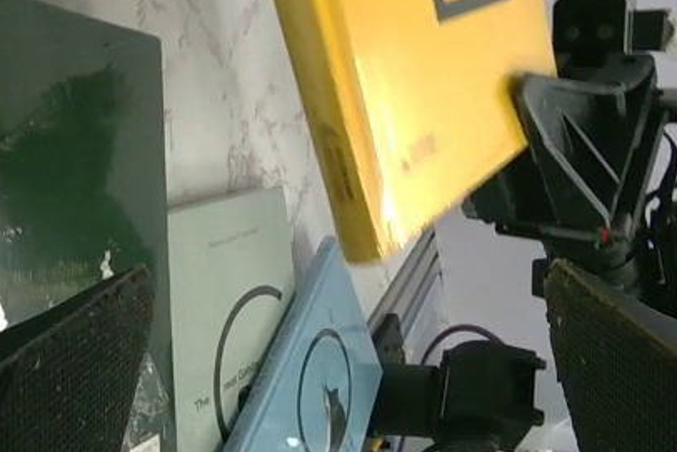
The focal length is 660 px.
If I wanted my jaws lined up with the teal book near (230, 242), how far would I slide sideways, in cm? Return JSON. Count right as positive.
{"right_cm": -6.8}

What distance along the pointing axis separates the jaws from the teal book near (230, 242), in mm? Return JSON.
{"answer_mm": 136}

